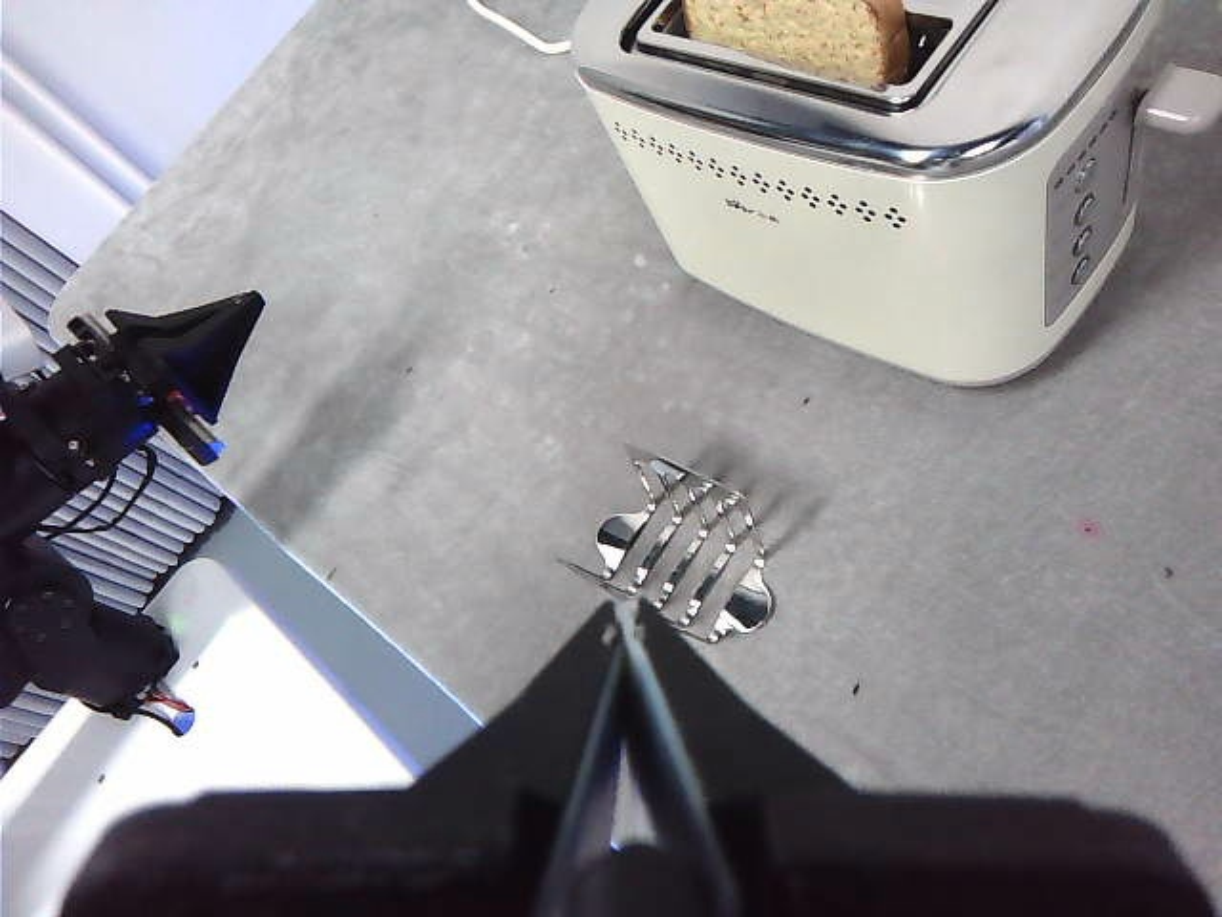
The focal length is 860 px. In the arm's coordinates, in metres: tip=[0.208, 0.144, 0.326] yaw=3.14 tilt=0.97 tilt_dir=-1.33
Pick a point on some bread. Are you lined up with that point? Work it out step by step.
Bread: pixel (837, 39)
Spot straight below the gripper: (860, 890)
Offset right in the picture ≈ 0.050 m (as if seen from straight overhead; perspective puts the point's pixel left of the landing spot)
Offset up in the picture ≈ 0.290 m
Picture right, in the arm's axes = (cos(yaw), sin(yaw)) = (cos(3.14), sin(3.14)) = (-1.000, 0.002)
Picture up, in the arm's axes = (-sin(yaw), cos(yaw)) = (-0.002, -1.000)
Move = offset right · picture right + offset up · picture up = 0.050 · (-1.000, 0.002) + 0.290 · (-0.002, -1.000) = (-0.051, -0.290) m
Goal = tip + move = (0.208, 0.144) + (-0.051, -0.290) = (0.157, -0.146) m
Length of the move = √((-0.051)² + (-0.290)²) = 0.294 m
Lined up (within 0.02 m)? 0.294 ≥ 0.02, so no
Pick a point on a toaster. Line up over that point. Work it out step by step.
Toaster: pixel (936, 220)
Spot straight below the gripper: (860, 890)
Offset right in the picture ≈ 0.074 m
Offset up in the picture ≈ 0.215 m
Picture right, in the arm's axes = (cos(yaw), sin(yaw)) = (cos(3.14), sin(3.14)) = (-1.000, 0.002)
Picture up, in the arm's axes = (-sin(yaw), cos(yaw)) = (-0.002, -1.000)
Move = offset right · picture right + offset up · picture up = 0.074 · (-1.000, 0.002) + 0.215 · (-0.002, -1.000) = (-0.074, -0.215) m
Goal = tip + move = (0.208, 0.144) + (-0.074, -0.215) = (0.134, -0.071) m
Length of the move = √((-0.074)² + (-0.215)²) = 0.227 m
Lined up before moving (within 0.02 m)? 0.227 ≥ 0.02, so no
